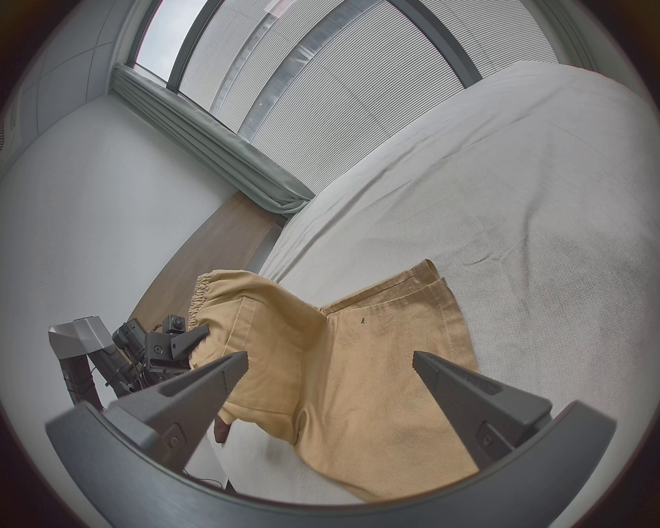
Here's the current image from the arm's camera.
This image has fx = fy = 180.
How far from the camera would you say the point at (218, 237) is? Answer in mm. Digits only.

1032

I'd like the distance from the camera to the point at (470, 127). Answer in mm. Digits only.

325

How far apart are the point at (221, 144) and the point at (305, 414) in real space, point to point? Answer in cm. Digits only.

150.7

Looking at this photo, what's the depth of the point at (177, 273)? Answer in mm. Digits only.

790

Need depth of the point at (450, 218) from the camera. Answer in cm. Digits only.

24.3

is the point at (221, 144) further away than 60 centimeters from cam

yes

